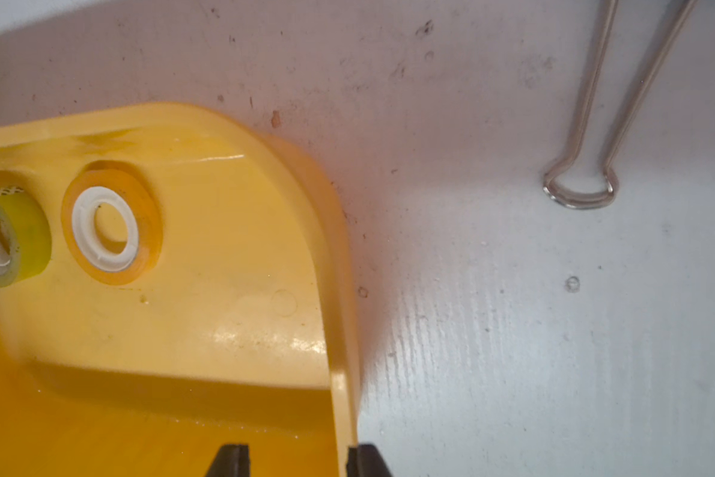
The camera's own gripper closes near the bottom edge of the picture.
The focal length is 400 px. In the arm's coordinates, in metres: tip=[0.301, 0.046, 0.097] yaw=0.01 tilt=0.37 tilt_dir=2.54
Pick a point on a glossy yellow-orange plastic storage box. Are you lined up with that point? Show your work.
Glossy yellow-orange plastic storage box: at (62, 393)
Spot straight below the gripper: (337, 406)
Offset right in the image: about -0.192 m
Offset up in the image: about -0.078 m, after correcting for the viewing angle (in raw pixels, the point is above the landing spot)
Image right, in the arm's axes = (cos(yaw), sin(yaw)) = (cos(0.01), sin(0.01)) = (1.000, 0.010)
Image up, in the arm's axes = (-sin(yaw), cos(yaw)) = (-0.010, 1.000)
Move = offset right * image right + offset up * image up = -0.192 * (1.000, 0.010) + (-0.078) * (-0.010, 1.000) = (-0.191, -0.080) m
Goal = tip + move = (0.301, 0.046) + (-0.191, -0.080) = (0.110, -0.034) m
Distance to move = sqrt((-0.191)^2 + (-0.080)^2) = 0.207 m
Lined up (within 0.02 m)? 0.207 >= 0.02, so no
